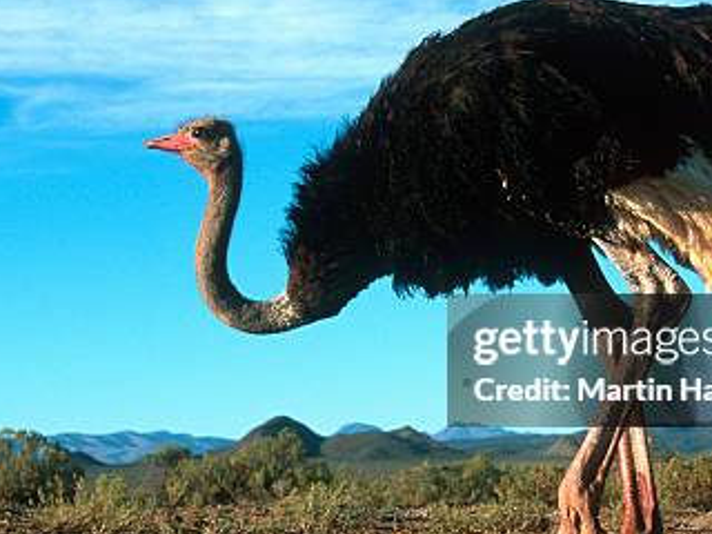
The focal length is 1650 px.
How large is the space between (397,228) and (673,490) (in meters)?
7.58

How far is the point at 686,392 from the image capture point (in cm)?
1312

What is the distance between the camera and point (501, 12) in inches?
329

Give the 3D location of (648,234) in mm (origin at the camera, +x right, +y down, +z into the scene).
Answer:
(1387, -154, 7875)

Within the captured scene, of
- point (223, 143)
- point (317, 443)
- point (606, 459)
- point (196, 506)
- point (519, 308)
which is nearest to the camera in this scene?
point (606, 459)

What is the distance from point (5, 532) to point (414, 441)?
26.4 m

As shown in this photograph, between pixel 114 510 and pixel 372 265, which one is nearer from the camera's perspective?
pixel 372 265

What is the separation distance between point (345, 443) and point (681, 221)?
30844 millimetres

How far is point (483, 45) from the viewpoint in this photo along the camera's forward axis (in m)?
7.89

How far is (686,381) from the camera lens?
42.5ft

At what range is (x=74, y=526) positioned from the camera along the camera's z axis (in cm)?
1230

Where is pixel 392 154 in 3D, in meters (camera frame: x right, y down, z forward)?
(0.18, -0.55, 8.14)

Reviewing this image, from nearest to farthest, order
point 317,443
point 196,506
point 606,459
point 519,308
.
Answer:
point 606,459
point 519,308
point 196,506
point 317,443

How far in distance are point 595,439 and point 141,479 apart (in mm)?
12661

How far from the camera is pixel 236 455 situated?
18201mm

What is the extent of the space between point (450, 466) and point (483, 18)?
37.6ft

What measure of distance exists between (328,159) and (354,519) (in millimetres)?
4717

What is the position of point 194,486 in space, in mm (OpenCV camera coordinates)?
(-1626, 2207, 16730)

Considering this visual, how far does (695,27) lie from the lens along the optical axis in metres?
8.31

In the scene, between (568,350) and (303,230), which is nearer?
(303,230)

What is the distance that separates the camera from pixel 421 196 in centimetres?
796

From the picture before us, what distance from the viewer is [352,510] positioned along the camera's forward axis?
518 inches

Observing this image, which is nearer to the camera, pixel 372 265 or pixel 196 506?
pixel 372 265
